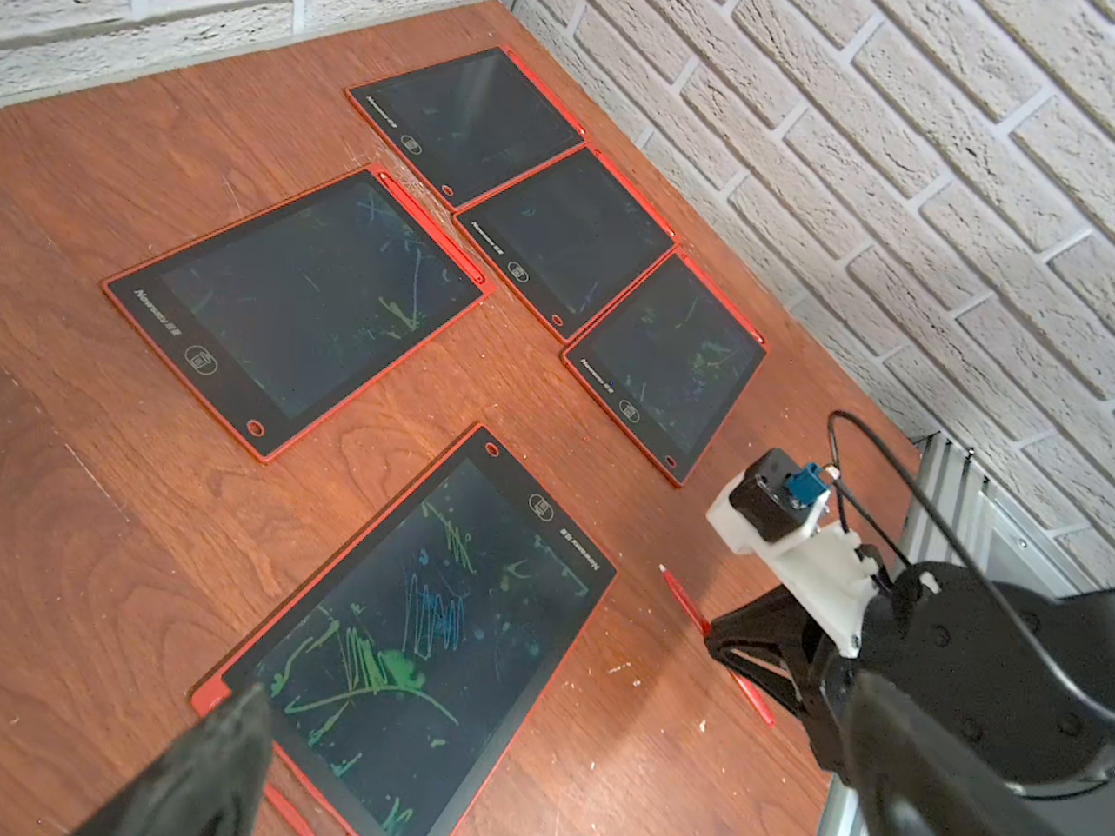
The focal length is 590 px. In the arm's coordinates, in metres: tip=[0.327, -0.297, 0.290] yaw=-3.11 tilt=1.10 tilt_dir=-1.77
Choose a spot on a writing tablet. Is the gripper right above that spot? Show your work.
Writing tablet: at (405, 662)
Going straight down, the gripper lands at: (347, 754)
Error right in the picture ≈ 0.024 m
Error up in the picture ≈ 0.041 m
Picture right, in the arm's axes = (cos(yaw), sin(yaw)) = (cos(-3.11), sin(-3.11)) = (-1.000, -0.032)
Picture up, in the arm's axes = (-sin(yaw), cos(yaw)) = (0.032, -1.000)
Move = error right × picture right + error up × picture up = 0.024 × (-1.000, -0.032) + 0.041 × (0.032, -1.000) = (-0.023, -0.042) m
New position = tip + move = (0.327, -0.297) + (-0.023, -0.042) = (0.304, -0.339) m
Length of the move = √((-0.023)² + (-0.042)²) = 0.048 m
Lined up (within 0.02 m)? 0.048 ≥ 0.02, so no
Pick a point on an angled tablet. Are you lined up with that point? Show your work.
Angled tablet: at (666, 358)
Going straight down, the gripper lands at: (347, 754)
Error right in the picture ≈ 0.223 m
Error up in the picture ≈ 0.286 m
Picture right, in the arm's axes = (cos(yaw), sin(yaw)) = (cos(-3.11), sin(-3.11)) = (-1.000, -0.032)
Picture up, in the arm's axes = (-sin(yaw), cos(yaw)) = (0.032, -1.000)
Move = error right × picture right + error up × picture up = 0.223 × (-1.000, -0.032) + 0.286 × (0.032, -1.000) = (-0.214, -0.293) m
New position = tip + move = (0.327, -0.297) + (-0.214, -0.293) = (0.113, -0.590) m
Length of the move = √((-0.214)² + (-0.293)²) = 0.363 m
Lined up (within 0.02 m)? 0.363 ≥ 0.02, so no
